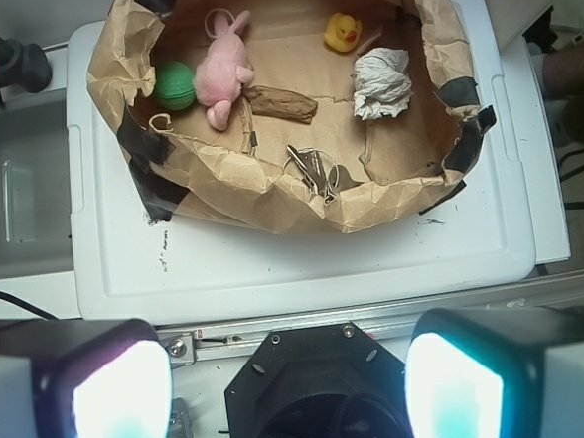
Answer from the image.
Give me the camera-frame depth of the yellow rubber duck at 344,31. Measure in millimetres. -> 288
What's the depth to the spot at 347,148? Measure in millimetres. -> 295
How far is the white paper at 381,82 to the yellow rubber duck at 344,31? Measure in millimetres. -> 68
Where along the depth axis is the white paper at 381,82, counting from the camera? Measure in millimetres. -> 264
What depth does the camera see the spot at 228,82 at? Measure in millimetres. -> 269
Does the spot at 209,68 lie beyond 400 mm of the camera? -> No.
